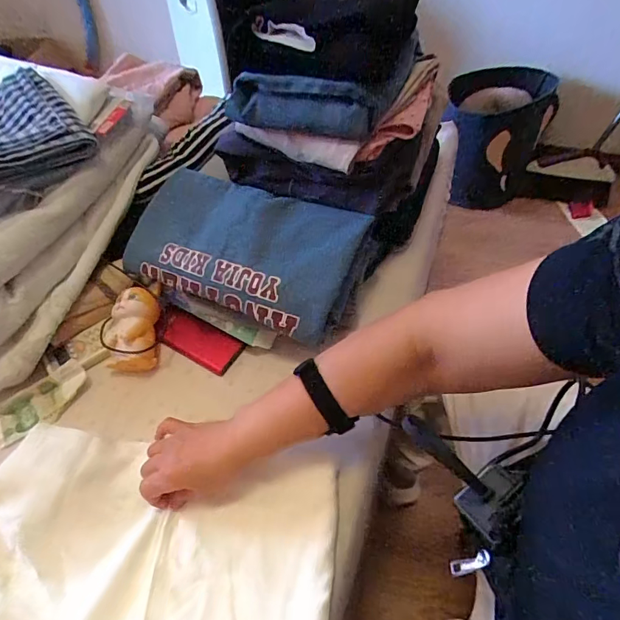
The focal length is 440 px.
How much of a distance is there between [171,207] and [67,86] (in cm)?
27.0

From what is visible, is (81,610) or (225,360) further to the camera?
(225,360)

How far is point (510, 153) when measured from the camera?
1.510 meters

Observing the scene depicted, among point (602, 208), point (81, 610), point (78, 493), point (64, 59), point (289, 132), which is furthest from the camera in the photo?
point (64, 59)

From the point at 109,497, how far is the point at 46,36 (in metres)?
2.079

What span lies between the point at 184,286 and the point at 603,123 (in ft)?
5.518

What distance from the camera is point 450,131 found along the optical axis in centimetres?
89.8

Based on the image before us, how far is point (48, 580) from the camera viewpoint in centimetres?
41.8

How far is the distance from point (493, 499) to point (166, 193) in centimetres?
54.2

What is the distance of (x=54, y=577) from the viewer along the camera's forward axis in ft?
1.377

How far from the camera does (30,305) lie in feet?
1.813

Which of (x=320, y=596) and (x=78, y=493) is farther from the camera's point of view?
(x=78, y=493)

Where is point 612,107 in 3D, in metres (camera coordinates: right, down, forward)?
(0.991, -0.673, 1.567)

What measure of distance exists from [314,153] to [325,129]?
30 millimetres

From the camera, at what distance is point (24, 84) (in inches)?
25.03

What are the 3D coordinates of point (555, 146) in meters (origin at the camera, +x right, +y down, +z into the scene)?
(0.830, -0.559, 1.599)

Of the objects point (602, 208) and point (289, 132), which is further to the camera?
point (602, 208)

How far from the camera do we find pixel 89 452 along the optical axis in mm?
485

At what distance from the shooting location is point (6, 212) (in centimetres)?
53.1

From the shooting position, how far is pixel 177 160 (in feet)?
2.299

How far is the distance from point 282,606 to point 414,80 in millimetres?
605

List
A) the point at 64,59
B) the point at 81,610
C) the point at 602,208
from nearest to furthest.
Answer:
the point at 81,610 → the point at 602,208 → the point at 64,59

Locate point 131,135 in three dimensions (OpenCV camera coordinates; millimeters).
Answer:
(-284, -275, 671)
